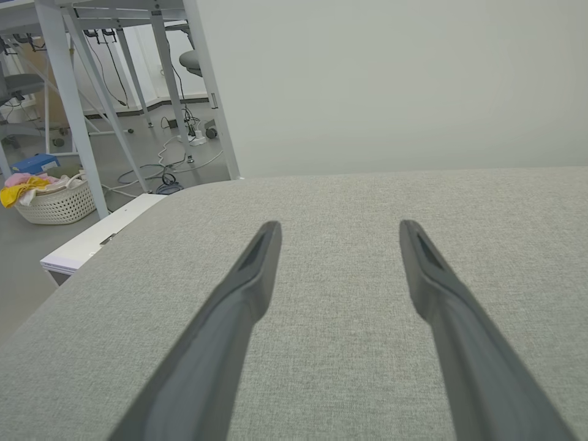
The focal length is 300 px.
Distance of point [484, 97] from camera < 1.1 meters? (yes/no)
yes
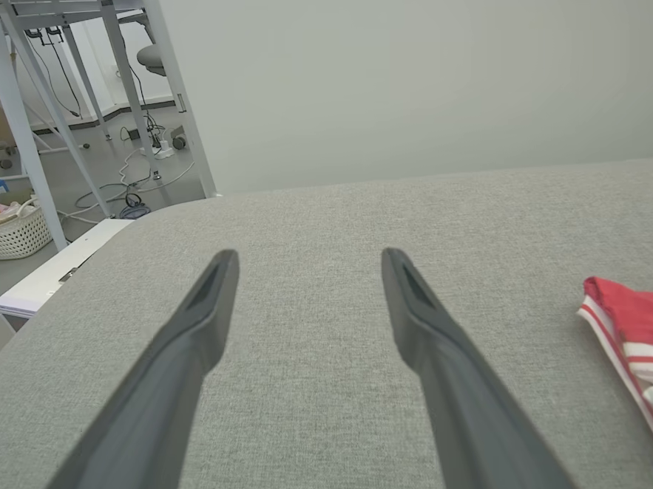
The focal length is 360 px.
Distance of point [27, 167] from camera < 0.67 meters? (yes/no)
no
